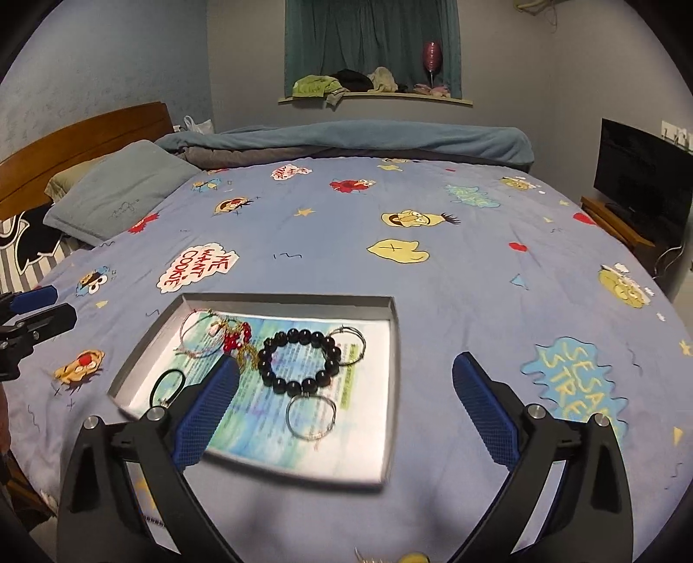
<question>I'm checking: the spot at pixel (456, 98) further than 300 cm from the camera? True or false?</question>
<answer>False</answer>
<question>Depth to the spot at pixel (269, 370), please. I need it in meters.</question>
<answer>0.250 m</answer>
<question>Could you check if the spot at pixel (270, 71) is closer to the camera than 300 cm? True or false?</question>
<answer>True</answer>
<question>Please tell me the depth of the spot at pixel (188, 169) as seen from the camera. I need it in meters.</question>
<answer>1.018 m</answer>
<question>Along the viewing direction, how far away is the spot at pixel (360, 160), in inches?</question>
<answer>39.2 in</answer>
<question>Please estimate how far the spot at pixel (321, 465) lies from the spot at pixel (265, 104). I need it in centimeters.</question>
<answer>246.8 cm</answer>
